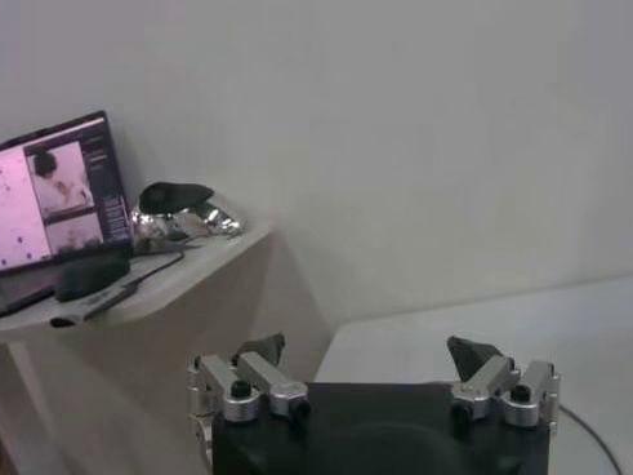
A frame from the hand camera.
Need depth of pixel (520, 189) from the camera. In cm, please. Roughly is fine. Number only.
63
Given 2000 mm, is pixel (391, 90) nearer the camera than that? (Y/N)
Y
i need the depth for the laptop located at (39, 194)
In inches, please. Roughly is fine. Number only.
32
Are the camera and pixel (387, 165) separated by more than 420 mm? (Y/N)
Y
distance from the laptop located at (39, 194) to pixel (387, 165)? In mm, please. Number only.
639
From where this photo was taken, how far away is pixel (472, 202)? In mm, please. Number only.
655
